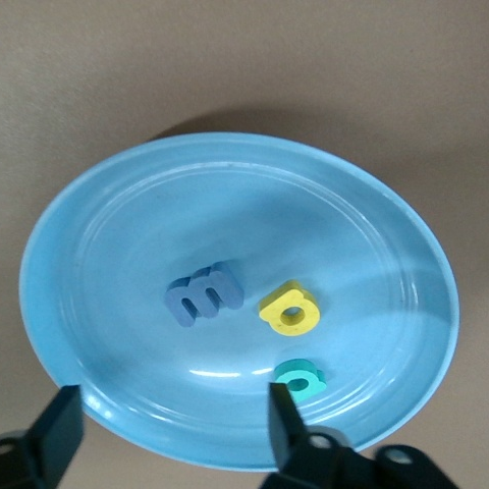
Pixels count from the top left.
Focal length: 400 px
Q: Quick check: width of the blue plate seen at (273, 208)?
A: 19.1 cm
